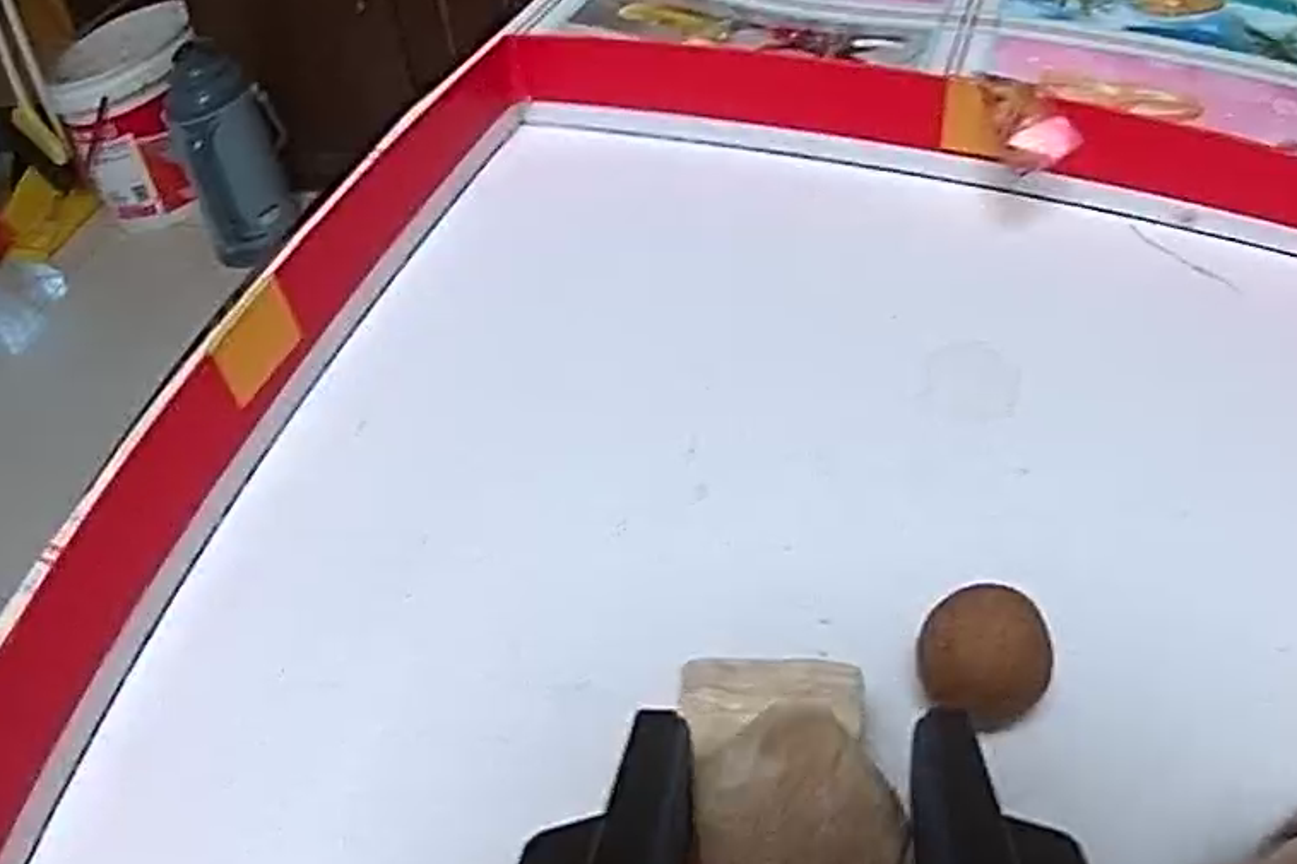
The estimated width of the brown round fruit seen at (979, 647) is 0.021 metres.
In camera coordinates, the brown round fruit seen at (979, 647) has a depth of 0.154 metres.
